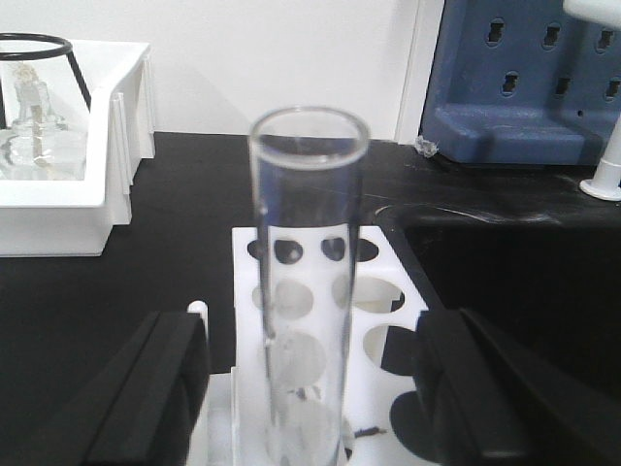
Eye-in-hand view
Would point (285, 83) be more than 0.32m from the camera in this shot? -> Yes
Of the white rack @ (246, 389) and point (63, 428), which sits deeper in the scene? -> The white rack @ (246, 389)
